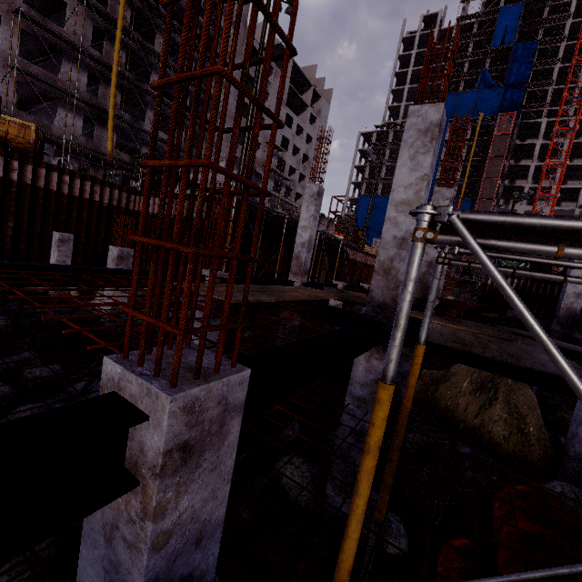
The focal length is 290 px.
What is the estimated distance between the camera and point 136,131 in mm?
32031

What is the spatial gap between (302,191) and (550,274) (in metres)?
64.2

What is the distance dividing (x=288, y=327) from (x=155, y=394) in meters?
10.4

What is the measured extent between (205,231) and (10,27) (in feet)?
119

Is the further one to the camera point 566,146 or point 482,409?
point 566,146

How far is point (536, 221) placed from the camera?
1362 millimetres

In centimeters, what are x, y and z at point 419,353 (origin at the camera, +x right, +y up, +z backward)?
(132, -64, -299)

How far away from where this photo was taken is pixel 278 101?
1.67 metres

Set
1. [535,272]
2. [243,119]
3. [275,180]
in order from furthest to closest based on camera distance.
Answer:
[275,180] > [243,119] > [535,272]

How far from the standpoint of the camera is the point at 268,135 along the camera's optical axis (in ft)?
165

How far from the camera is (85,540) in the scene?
5.81 feet

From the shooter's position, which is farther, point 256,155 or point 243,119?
point 256,155

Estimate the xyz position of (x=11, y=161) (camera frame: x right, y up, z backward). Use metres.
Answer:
(-12.74, 5.90, -13.26)

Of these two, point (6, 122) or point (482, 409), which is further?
point (6, 122)

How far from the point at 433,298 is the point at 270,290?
4.71m

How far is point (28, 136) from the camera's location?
14234 millimetres

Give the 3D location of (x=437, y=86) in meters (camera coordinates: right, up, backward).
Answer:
(34.51, 47.97, -68.38)

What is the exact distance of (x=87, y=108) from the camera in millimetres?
28109

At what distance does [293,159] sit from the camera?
57750 millimetres

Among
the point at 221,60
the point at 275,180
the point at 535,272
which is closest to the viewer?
the point at 221,60

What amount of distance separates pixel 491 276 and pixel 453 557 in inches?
241

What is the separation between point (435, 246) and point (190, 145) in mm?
2393

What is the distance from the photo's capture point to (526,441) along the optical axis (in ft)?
30.2
